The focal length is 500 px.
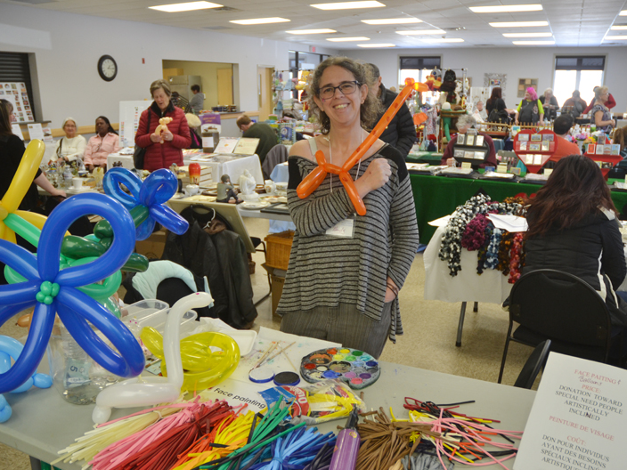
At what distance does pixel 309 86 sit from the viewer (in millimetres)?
1493

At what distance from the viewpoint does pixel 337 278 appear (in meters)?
1.44

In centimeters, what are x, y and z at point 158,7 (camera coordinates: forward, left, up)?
(784, 242, 355)

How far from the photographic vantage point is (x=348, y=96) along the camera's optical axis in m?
1.38

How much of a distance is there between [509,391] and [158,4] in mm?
7918

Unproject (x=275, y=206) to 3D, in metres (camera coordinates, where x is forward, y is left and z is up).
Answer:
(3.48, 0.26, 0.20)

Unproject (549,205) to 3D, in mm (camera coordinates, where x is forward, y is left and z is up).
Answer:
(2217, -1049, 133)

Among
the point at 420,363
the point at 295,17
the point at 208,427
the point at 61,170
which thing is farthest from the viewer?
the point at 295,17

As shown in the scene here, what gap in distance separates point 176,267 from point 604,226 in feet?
6.21

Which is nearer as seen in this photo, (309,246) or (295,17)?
(309,246)

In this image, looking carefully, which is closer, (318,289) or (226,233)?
(318,289)

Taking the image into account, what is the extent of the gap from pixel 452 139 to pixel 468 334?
94.9 inches

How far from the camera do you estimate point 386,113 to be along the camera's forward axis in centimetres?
141

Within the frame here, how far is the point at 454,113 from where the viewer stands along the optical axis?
19.3 ft

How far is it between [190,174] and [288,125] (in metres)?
4.08

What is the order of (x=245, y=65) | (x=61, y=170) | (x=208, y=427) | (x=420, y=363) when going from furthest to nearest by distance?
(x=245, y=65), (x=61, y=170), (x=420, y=363), (x=208, y=427)

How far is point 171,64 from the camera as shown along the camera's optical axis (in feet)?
45.0

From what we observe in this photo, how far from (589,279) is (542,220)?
0.32m

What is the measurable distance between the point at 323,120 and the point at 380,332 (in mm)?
682

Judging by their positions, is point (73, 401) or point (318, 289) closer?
point (73, 401)

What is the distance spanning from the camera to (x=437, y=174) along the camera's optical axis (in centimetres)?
459

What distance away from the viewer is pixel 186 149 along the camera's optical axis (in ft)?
20.7

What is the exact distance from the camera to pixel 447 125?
19.8 ft
